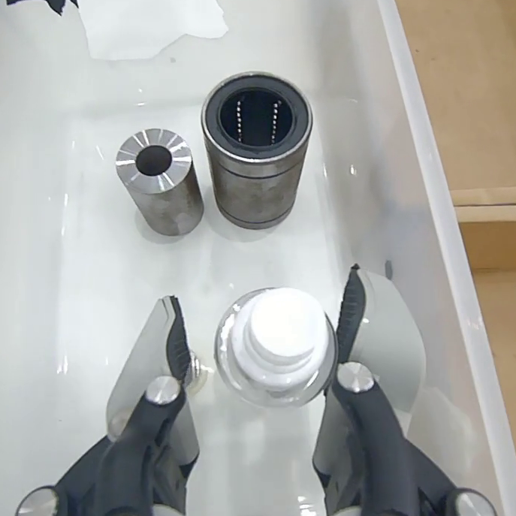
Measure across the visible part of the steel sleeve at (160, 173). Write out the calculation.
Real size: about 5.9 cm
Edges: (136, 133), (193, 228)
Apparent size = sqrt((193 - 136)^2 + (228 - 133)^2) = 111 px
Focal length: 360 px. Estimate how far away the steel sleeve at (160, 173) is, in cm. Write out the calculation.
Distance from the camera = focal length * real size / apparent size = 360 * 5.9 / 111 = 19.1 cm
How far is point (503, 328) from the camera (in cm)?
21.3
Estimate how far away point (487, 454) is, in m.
0.108
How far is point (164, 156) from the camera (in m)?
0.184
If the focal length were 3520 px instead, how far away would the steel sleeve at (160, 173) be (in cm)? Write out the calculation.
Distance from the camera = focal length * real size / apparent size = 3520 * 5.9 / 111 = 187.1 cm
